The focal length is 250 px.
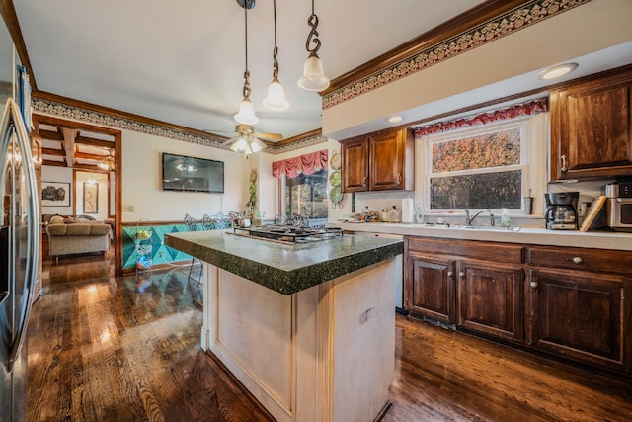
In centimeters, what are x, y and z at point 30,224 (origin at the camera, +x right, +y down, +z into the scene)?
(-118, 6, 103)

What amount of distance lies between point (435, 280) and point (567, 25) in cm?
198

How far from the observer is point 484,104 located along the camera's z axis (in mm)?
2199

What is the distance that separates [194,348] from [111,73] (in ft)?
9.76

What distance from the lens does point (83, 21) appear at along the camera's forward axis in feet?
6.48

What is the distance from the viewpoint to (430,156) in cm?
287

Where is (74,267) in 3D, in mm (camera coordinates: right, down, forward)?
(-4318, 1007, 4465)

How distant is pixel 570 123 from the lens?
5.88 ft

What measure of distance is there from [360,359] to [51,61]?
12.6 ft

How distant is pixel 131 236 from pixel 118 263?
0.44 m

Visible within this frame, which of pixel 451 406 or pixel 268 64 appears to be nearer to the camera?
pixel 451 406

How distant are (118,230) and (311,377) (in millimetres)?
4198

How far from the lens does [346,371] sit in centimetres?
106

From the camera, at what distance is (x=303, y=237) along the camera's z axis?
1.32 metres

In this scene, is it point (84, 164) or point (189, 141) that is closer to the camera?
point (189, 141)

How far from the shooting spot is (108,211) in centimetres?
857

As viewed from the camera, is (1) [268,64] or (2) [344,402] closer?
(2) [344,402]

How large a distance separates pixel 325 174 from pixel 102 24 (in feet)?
11.5

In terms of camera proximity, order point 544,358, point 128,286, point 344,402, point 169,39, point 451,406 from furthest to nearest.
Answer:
point 128,286 > point 169,39 > point 544,358 > point 451,406 > point 344,402

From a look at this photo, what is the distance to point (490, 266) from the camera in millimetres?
1940

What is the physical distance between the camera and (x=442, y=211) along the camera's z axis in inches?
108

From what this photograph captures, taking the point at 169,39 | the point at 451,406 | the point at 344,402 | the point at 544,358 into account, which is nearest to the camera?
the point at 344,402

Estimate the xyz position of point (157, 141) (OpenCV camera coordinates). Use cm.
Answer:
(-271, -118, 427)
